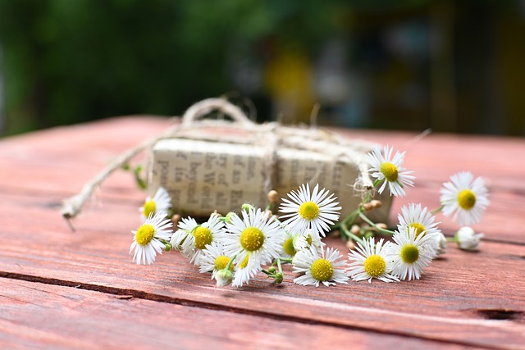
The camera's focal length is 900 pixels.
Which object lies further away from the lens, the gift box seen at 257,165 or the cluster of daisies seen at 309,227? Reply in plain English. The farther one is the gift box.
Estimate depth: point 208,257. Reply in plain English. Depth: 25.2 centimetres.
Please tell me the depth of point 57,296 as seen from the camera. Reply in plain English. Maybe 24.1 centimetres.
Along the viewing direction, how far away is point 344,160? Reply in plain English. 29.5 centimetres or so.
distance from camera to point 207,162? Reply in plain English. The depth is 29.7 centimetres.
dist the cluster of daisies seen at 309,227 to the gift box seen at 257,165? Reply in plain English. ~4.7 centimetres
